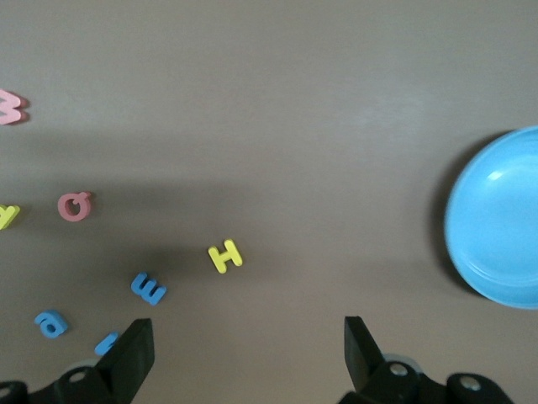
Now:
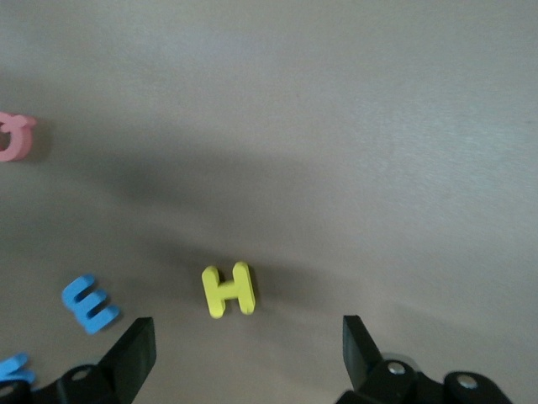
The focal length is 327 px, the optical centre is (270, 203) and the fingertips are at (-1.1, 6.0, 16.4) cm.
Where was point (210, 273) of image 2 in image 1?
[212, 249]
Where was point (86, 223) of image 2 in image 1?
[134, 242]
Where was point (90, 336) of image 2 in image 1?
[153, 307]
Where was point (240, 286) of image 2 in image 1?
[231, 252]
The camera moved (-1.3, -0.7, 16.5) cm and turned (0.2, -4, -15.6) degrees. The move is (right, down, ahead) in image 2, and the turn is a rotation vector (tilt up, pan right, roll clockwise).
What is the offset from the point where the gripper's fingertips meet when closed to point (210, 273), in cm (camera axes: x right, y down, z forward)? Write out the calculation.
Match in image 1: (212, 249)
Lens distortion: small
Without the rotation = (212, 249) rotated by (-0.2, 4, 15.6) degrees = (225, 236)
Parallax in y = 236 - 273 = -37 px
Pixels from centre = 236 - 203 = 33 px
Depth = (focal length * move down - pixels from centre * move ahead) / parallax = (327 * (-0.7) - 33 * 16.5) / (-37) = (-228.9 - 544.5) / (-37) = -773.4 / (-37) = 20.9 cm
Right of the camera = (x - centre x) * depth / focal length = (210 - 270) * 20.9 / 327 = -3.8 cm
Down from the camera = (y - centre y) * depth / focal length = (273 - 203) * 20.9 / 327 = 4.5 cm
From the fingertips = (right, down, depth) - fingertips = (-3.8, 4.5, 20.9) - (-1.1, 6.0, 16.4) = (-2.7, -1.5, 4.5) cm
Between the fingers? no
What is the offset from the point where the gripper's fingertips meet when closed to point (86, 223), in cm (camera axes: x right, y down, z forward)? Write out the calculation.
Match in image 1: (134, 242)
Lens distortion: small
Without the rotation = (134, 242) rotated by (-0.2, 4, 15.6) degrees = (154, 208)
Parallax in x = 154 - 86 = 68 px
Pixels from centre = 154 - 270 = -116 px
Depth = (focal length * move right - pixels from centre * move ahead) / parallax = (327 * (-1.3) - (-116) * 16.5) / 68 = (-425.1 - (-1914)) / 68 = 1488.9 / 68 = 21.9 cm
Right of the camera ≈ -12.6 cm
Down from the camera ≈ 1.4 cm
From the fingertips = (right, down, depth) - fingertips = (-12.6, 1.4, 21.9) - (-1.1, 6.0, 16.4) = (-11.5, -4.6, 5.5) cm
Between the fingers? no
